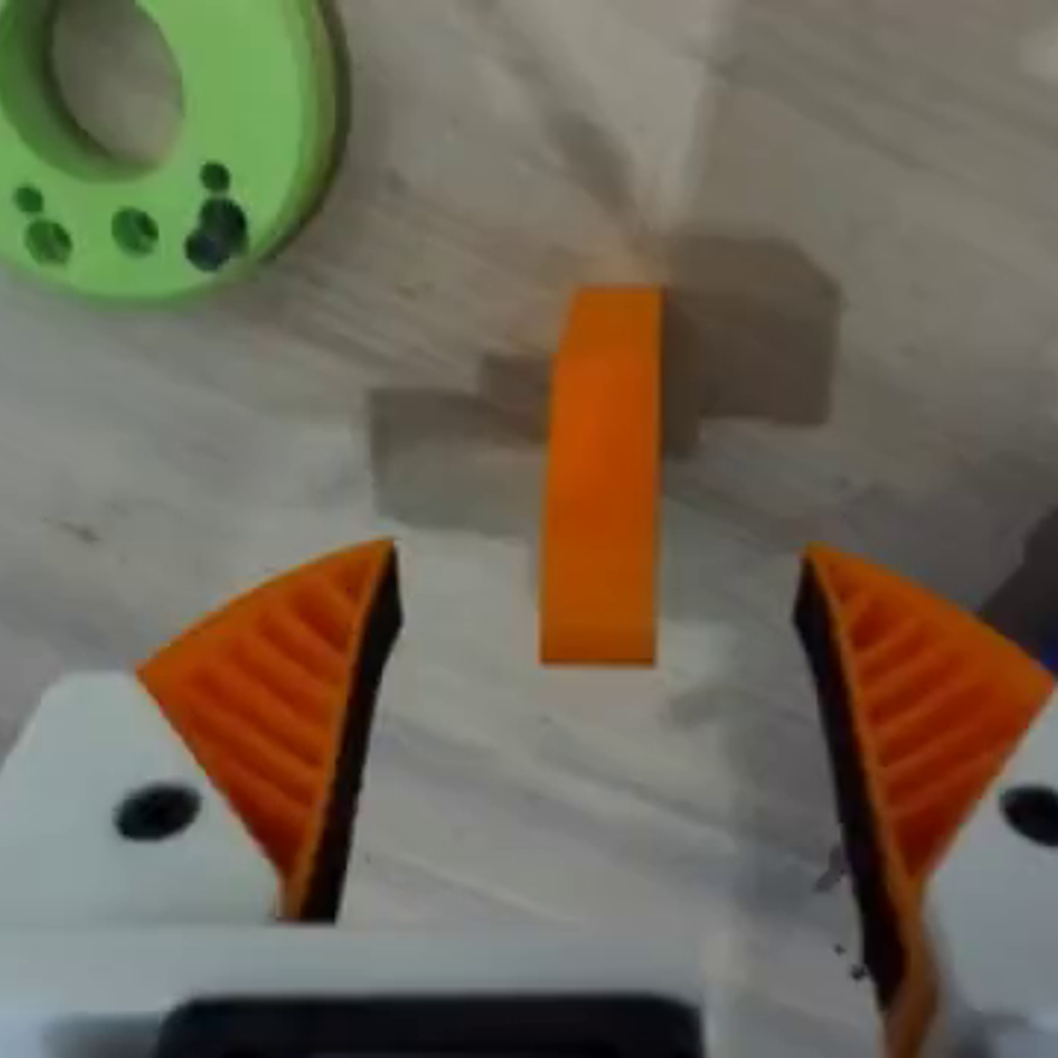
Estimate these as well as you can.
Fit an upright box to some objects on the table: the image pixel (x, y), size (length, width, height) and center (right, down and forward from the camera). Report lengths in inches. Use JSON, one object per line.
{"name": "orange rectangular block", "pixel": [603, 459], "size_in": [1.6, 0.8, 3.5], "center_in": [0.6, -0.7, 8.2]}

